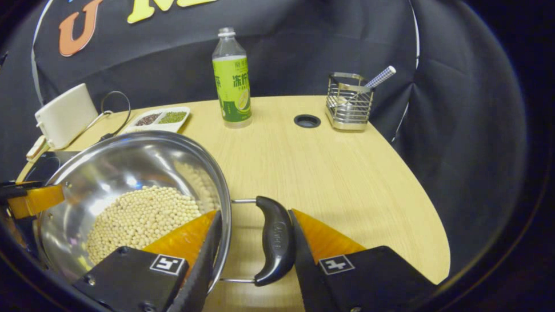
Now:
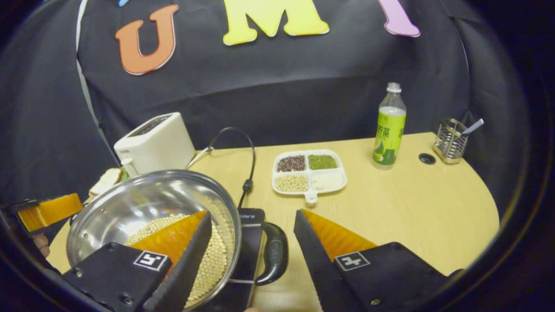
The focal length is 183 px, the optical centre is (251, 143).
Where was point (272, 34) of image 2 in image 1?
[166, 8]
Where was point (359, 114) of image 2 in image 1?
hidden
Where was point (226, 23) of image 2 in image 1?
[132, 5]
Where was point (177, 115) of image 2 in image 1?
[82, 85]
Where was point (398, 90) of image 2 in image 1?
[231, 32]
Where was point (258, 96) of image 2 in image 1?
[149, 64]
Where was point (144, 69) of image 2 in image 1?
[73, 51]
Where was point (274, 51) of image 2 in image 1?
[167, 23]
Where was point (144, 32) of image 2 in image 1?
[77, 21]
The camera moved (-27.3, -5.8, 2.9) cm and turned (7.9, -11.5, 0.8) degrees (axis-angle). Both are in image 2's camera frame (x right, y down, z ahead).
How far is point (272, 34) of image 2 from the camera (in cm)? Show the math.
Match in image 1: (166, 8)
Lens distortion: too large to triangulate
Depth ~ 49.2 cm
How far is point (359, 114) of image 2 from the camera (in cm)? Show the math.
Match in image 1: hidden, so can't triangulate
Depth ~ 55.9 cm
